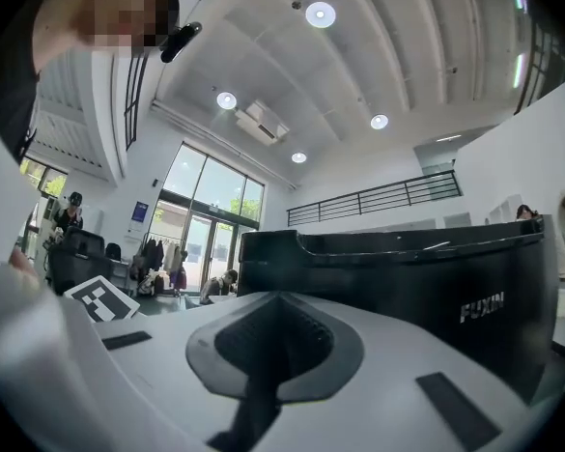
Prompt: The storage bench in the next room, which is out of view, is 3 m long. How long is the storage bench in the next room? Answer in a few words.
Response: 3 m long

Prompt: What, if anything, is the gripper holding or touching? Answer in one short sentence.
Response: The gripper doesn't appear to be holding anything, though a large black object marked FUXIN is right in front of it.

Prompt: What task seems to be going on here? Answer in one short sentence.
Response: The exact task isn't clear, but someone seems to be handling a gripper device beside a large black object in a high-ceilinged room.

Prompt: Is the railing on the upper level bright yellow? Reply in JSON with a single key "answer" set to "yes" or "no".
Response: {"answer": "no"}

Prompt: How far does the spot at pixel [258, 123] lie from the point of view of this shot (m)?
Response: 3.47 m

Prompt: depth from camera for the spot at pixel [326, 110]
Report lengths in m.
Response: 3.92 m

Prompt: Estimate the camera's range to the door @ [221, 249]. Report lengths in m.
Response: 4.41 m

